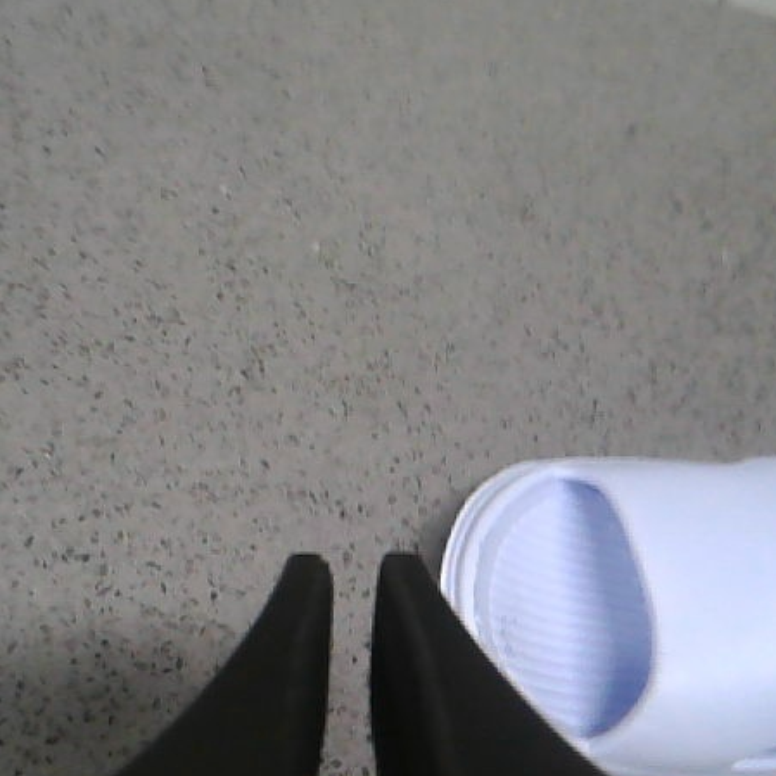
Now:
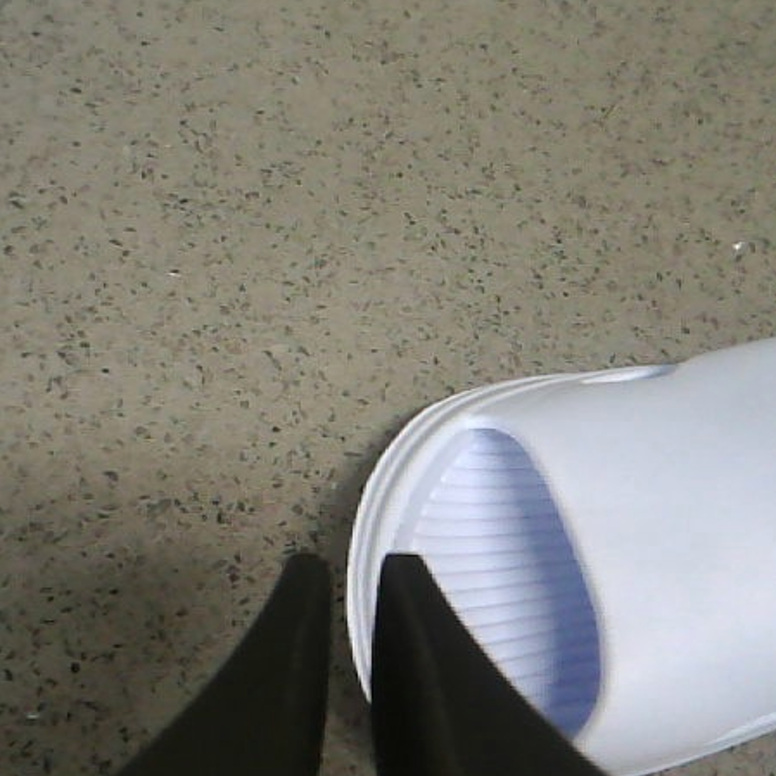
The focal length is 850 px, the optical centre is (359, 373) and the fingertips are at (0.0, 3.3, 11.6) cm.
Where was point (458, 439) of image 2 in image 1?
[548, 484]
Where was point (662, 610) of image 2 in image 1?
[705, 637]
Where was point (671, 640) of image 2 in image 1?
[709, 662]
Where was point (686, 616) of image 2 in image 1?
[726, 645]
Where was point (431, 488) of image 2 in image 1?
[519, 513]
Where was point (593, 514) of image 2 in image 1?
[657, 552]
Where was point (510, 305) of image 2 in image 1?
[605, 410]
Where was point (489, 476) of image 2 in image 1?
[571, 517]
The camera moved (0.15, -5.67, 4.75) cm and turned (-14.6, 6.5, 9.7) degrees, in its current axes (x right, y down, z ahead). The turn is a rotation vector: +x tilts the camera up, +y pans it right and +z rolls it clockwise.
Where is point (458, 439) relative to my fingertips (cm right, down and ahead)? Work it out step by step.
Same point in image 1: (548, 484)
Lens distortion: small
Without the rotation = (548, 484) rotated by (14.6, -6.5, -9.7) degrees = (447, 242)
Shift in y = 242 - 439 = -197 px
Pixels from centre = 242 - 373 = -131 px
Depth = (focal length × move down - pixels from centre × move ahead) / shift = (850 × (-5.67) - (-131) × 4.75) / (-197) = (-4819.5 - (-622.25)) / (-197) = -4197.25 / (-197) = 21.3 cm
Right of the camera = (x - centre x) × depth / focal length = (458 - 359) × 21.3 / 850 = 2.5 cm
Down from the camera = (y - centre y) × depth / focal length = (439 - 373) × 21.3 / 850 = 1.7 cm
Offset = (right, down, depth) - fingertips = (2.5, 1.7, 21.3) - (0.0, 3.3, 11.6) = (2.5, -1.6, 9.7) cm
Between the fingers? no
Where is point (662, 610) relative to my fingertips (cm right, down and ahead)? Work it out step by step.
Same point in image 1: (705, 637)
Lens distortion: small
Without the rotation = (705, 637) rotated by (14.6, -6.5, -9.7) degrees = (606, 359)
Shift in y = 359 - 610 = -251 px
Pixels from centre = 359 - 373 = -14 px
Depth = (focal length × move down - pixels from centre × move ahead) / shift = (850 × (-5.67) - (-14) × 4.75) / (-251) = (-4819.5 - (-66.5)) / (-251) = -4753 / (-251) = 18.9 cm
Right of the camera = (x - centre x) × depth / focal length = (662 - 359) × 18.9 / 850 = 6.7 cm
Down from the camera = (y - centre y) × depth / focal length = (610 - 373) × 18.9 / 850 = 5.3 cm
Offset = (right, down, depth) - fingertips = (6.7, 5.3, 18.9) - (0.0, 3.3, 11.6) = (6.7, 2.0, 7.3) cm
Between the fingers? no
